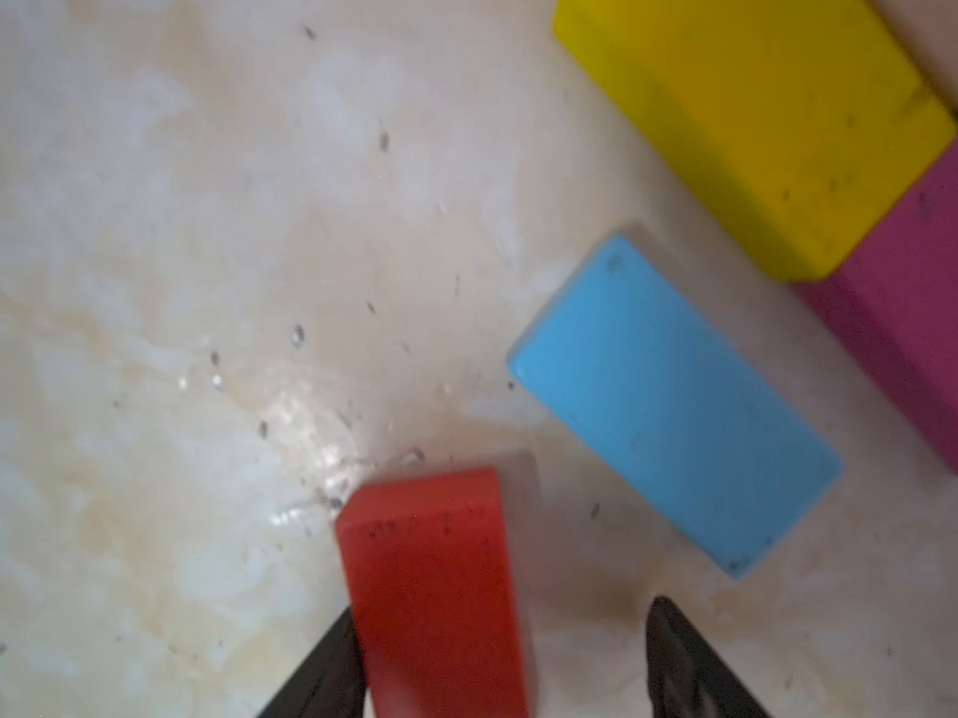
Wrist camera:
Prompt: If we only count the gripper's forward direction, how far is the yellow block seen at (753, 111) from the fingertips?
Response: Still 18 mm.

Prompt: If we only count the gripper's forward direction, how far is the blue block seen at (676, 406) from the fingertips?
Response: Still 5 mm.

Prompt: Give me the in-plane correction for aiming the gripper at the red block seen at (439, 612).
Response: 11 mm to the left and 16 mm up.

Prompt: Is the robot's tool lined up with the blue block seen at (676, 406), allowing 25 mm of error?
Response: no

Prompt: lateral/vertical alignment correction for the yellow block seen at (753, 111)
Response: Jog 39 mm to the right and 91 mm up.

